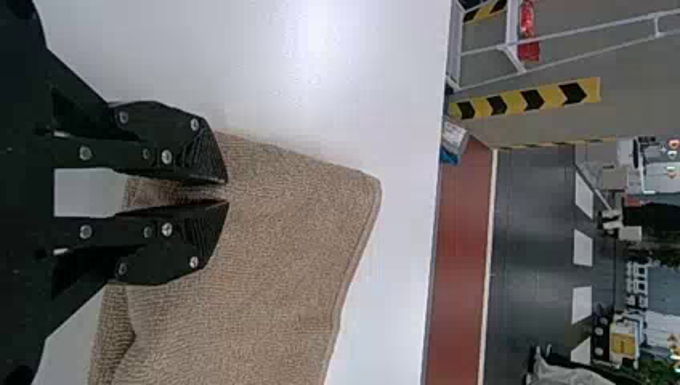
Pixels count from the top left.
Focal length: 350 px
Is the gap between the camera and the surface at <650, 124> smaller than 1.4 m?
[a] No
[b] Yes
[a] No
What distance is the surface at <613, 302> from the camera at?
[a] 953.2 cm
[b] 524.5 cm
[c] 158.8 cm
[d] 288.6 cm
[a] 953.2 cm
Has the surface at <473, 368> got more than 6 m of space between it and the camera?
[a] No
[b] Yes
[a] No
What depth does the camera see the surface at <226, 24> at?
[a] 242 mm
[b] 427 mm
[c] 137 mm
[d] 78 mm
[a] 242 mm
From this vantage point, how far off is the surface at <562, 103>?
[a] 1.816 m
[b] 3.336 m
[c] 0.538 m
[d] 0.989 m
[a] 1.816 m
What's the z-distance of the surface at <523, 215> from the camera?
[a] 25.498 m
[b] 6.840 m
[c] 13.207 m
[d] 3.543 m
[d] 3.543 m
